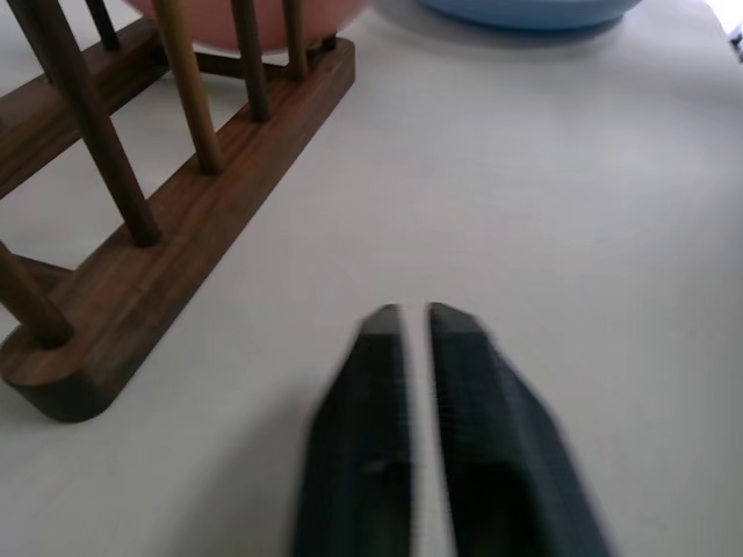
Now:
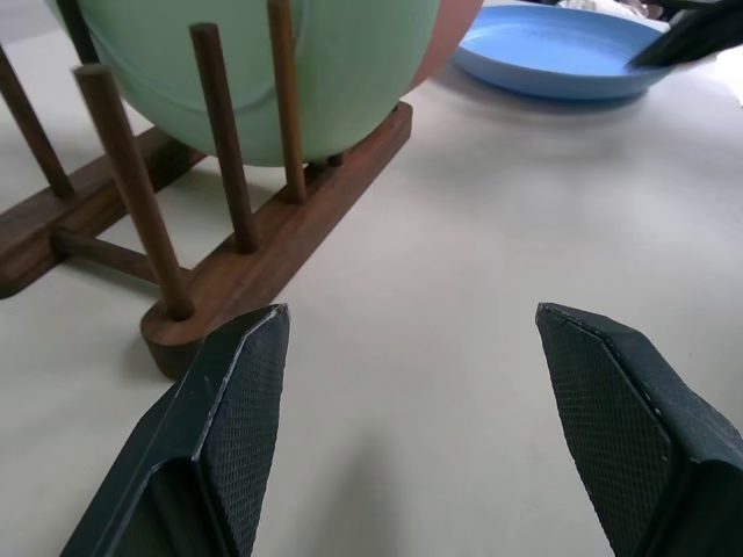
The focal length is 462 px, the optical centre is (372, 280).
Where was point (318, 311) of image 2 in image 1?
[247, 309]
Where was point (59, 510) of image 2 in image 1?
out of view
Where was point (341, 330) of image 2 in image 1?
[275, 331]
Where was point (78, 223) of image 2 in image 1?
out of view
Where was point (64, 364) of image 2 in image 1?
out of view
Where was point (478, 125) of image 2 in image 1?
[436, 64]
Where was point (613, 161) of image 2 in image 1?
[588, 102]
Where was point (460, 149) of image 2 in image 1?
[415, 93]
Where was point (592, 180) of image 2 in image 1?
[566, 125]
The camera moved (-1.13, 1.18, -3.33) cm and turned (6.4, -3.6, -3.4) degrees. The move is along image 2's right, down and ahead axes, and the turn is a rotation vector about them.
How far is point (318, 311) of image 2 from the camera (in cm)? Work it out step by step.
Same point in image 1: (247, 309)
Lens distortion: small
Corrected for the turn = (247, 309) rotated by (-6.4, 3.6, 3.4) degrees = (273, 354)
Disparity in x = 273 - 318 = -45 px
Pixels from centre = 273 - 372 = -99 px
Depth = (focal length * move right - pixels from centre * move ahead) / disparity = (462 * (-1.13) - (-99) * (-3.33)) / (-45) = (-522.06 - 329.67) / (-45) = -851.73 / (-45) = 18.9 cm
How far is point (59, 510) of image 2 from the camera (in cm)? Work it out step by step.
Same point in image 1: out of view, so can't triangulate
Depth ~ 12.4 cm
